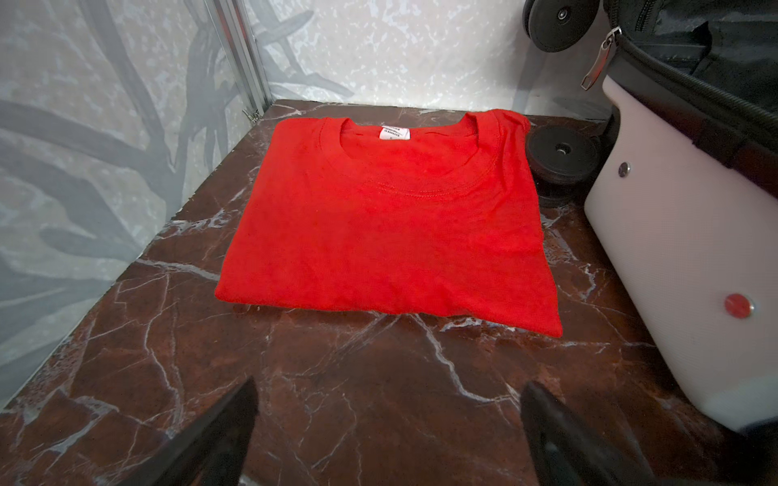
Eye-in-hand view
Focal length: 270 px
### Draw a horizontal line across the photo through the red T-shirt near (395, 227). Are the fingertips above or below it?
below

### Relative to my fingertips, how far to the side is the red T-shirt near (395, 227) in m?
right: 0.009 meters

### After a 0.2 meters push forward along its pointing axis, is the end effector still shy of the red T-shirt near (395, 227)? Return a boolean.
false

